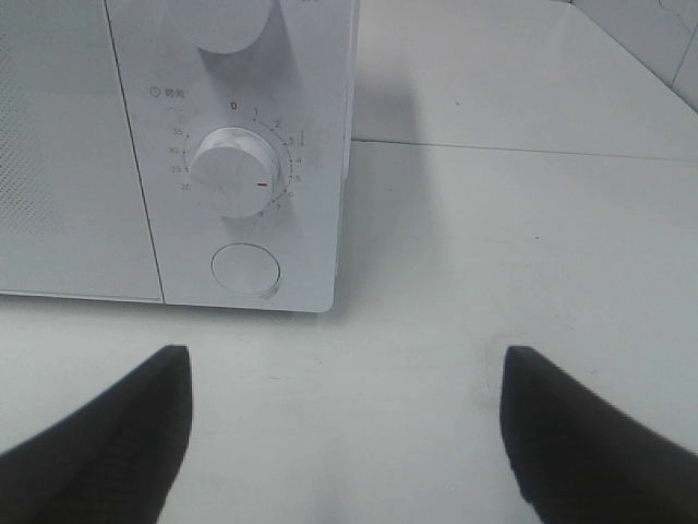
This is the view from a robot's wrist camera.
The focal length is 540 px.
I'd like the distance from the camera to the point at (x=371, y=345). 31 centimetres.
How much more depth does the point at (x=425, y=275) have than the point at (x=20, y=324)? 6 centimetres.
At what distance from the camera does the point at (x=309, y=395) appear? 28 centimetres.
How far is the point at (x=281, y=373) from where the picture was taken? 29 centimetres.
